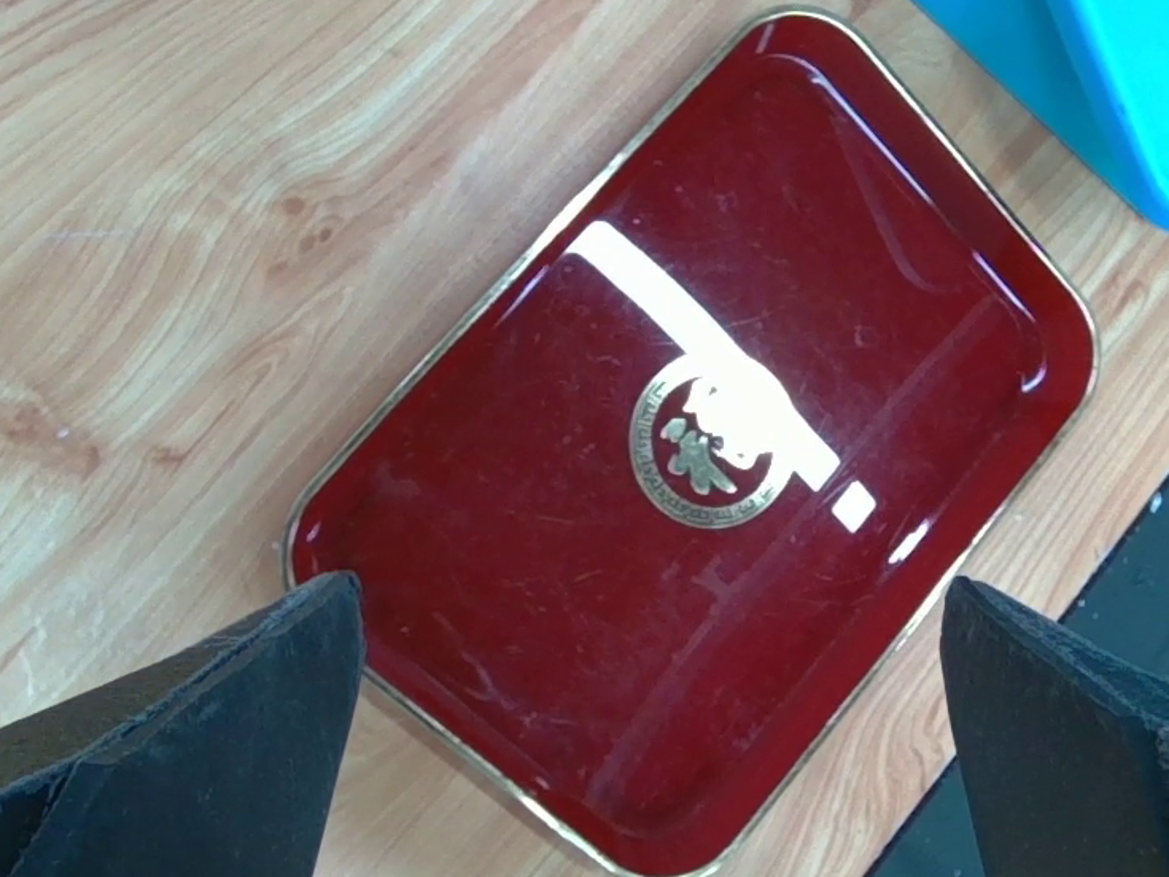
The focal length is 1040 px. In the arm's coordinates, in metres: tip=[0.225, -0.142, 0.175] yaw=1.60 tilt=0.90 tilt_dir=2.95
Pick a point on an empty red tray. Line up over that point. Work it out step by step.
Empty red tray: at (530, 589)
Spot straight below the gripper: (504, 535)
Offset right in the picture: about 0.008 m
Offset up in the picture: about -0.016 m
Picture right, in the arm's axes = (cos(yaw), sin(yaw)) = (cos(1.60), sin(1.60)) = (-0.029, 1.000)
Picture up, in the arm's axes = (-sin(yaw), cos(yaw)) = (-1.000, -0.029)
Move = offset right * picture right + offset up * picture up = 0.008 * (-0.029, 1.000) + (-0.016) * (-1.000, -0.029) = (0.016, 0.008) m
Goal = tip + move = (0.225, -0.142) + (0.016, 0.008) = (0.241, -0.134) m
Length of the move = sqrt(0.016^2 + 0.008^2) = 0.018 m
Lined up already (within 0.02 m)? 0.018 < 0.02, so yes
